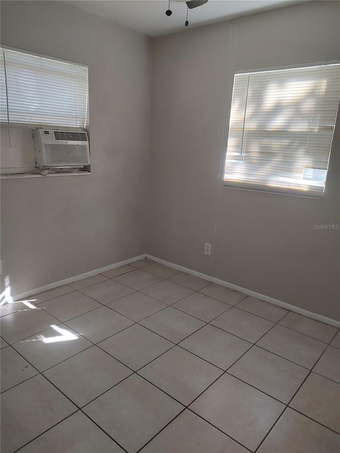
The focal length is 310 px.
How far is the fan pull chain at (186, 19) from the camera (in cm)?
148.0
